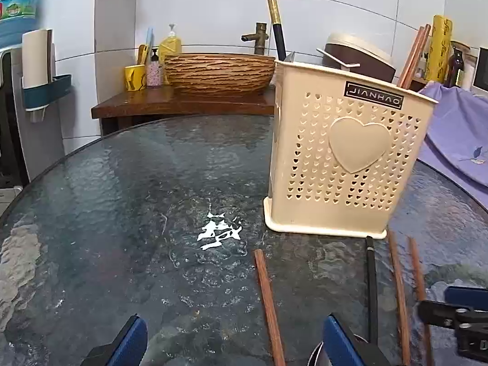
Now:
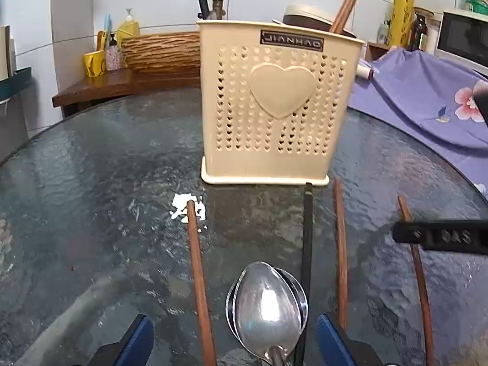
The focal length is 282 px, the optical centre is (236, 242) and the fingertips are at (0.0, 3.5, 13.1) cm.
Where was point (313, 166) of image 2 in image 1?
[375, 220]
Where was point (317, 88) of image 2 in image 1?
[391, 146]
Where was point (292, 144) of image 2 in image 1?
[359, 198]
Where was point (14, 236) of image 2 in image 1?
[47, 252]
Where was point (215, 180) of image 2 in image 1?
[280, 228]
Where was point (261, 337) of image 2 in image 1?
out of view
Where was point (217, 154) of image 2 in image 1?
[285, 202]
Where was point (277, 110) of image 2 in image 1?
[351, 165]
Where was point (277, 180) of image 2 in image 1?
[340, 231]
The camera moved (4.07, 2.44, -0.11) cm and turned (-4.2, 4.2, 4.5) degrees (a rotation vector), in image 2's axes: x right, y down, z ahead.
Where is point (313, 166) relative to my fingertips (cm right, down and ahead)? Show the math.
Same point in image 1: (375, 220)
Lens distortion: too large to triangulate
Depth by eye: about 26.8 cm
Right of the camera: about 7.8 cm
Down from the camera: about -7.6 cm
From the fingertips = (right, down, depth) - fingertips = (7.8, -7.6, 26.8) - (0.0, 3.5, 13.1) = (7.8, -11.1, 13.7) cm
If I closed now, would that point be between the fingertips? no
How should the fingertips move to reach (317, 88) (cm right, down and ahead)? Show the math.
Same point in image 1: (391, 146)
Lens distortion: too large to triangulate
Depth by eye: about 21.0 cm
Right of the camera: about 7.0 cm
Down from the camera: about -13.2 cm
From the fingertips = (right, down, depth) - fingertips = (7.0, -13.2, 21.0) - (0.0, 3.5, 13.1) = (7.0, -16.7, 7.9) cm
If I closed now, would that point be between the fingertips? no
